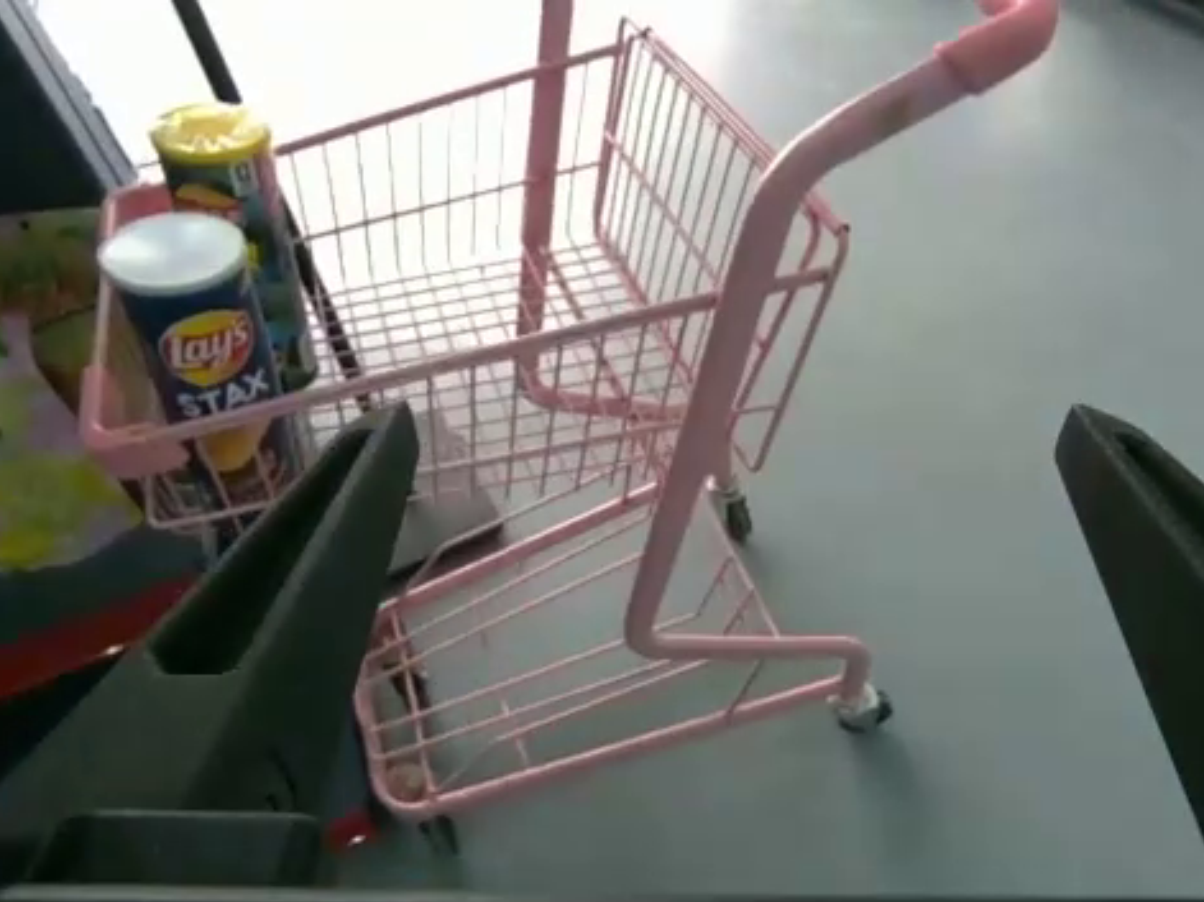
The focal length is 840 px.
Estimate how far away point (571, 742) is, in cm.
112.9
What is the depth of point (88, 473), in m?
0.65
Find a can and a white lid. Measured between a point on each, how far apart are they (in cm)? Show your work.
Can: pixel (208, 136), depth ≈ 52.4 cm
White lid: pixel (169, 254), depth ≈ 43.5 cm
Gap across the image ≈ 10.0 cm
Depth gap = 52.4 - 43.5 = 8.9 cm
Straight-line distance = sqrt(gap across the image^2 + depth gap^2) = sqrt(10.0^2 + 8.9^2) = 13.4 cm
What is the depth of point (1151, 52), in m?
2.60
